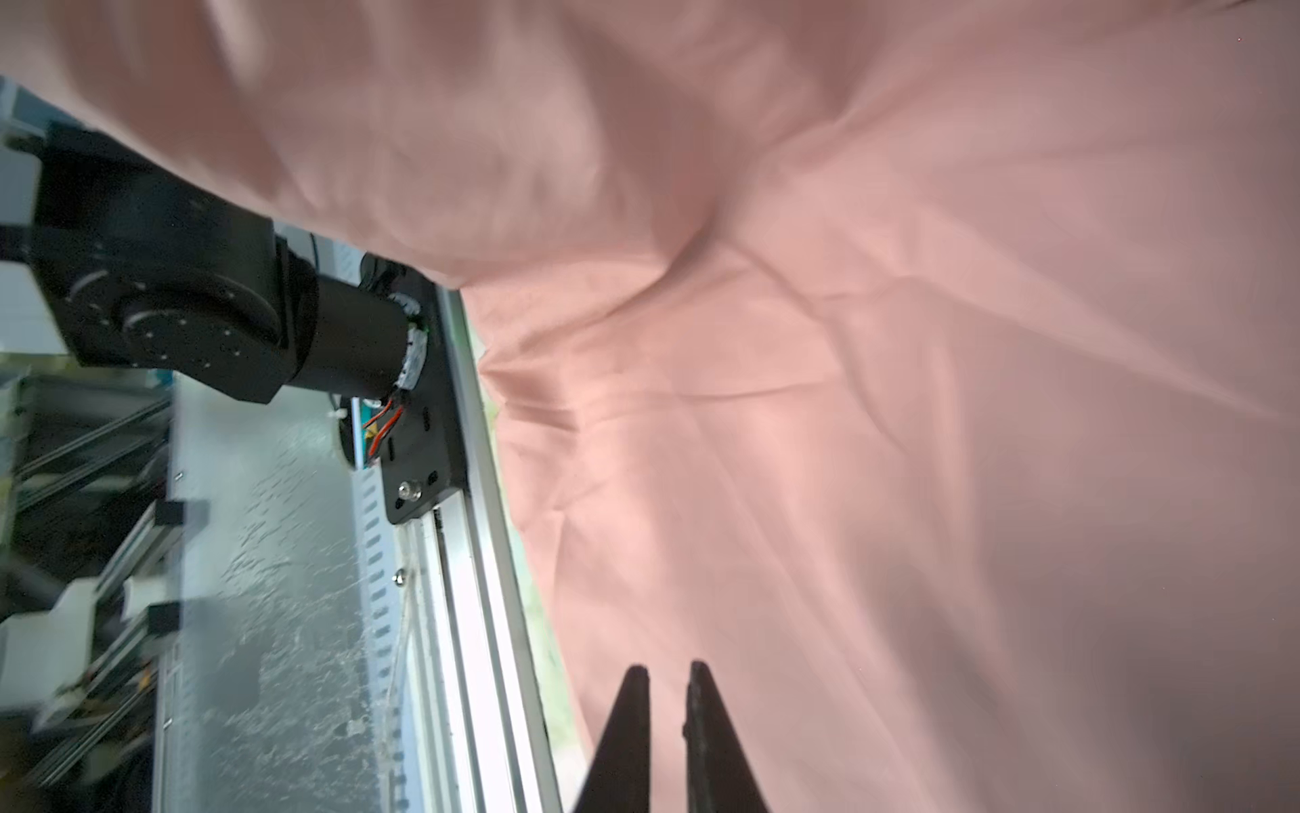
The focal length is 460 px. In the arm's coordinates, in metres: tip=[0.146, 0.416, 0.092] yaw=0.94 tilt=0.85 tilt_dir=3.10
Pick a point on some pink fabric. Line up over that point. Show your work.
Pink fabric: at (873, 266)
Going straight down, the gripper lands at: (770, 621)
Error right in the picture: about 0.043 m
Error up in the picture: about 0.108 m
Picture right, in the arm's axes = (cos(yaw), sin(yaw)) = (cos(0.94), sin(0.94)) = (0.590, 0.808)
Picture up, in the arm's axes = (-sin(yaw), cos(yaw)) = (-0.808, 0.590)
Move = error right * picture right + error up * picture up = 0.043 * (0.590, 0.808) + 0.108 * (-0.808, 0.590) = (-0.062, 0.098) m
Goal = tip + move = (0.146, 0.416) + (-0.062, 0.098) = (0.084, 0.514) m
Distance to move = sqrt((-0.062)^2 + 0.098^2) = 0.116 m
Lined up before moving (within 0.02 m)? 0.116 >= 0.02, so no
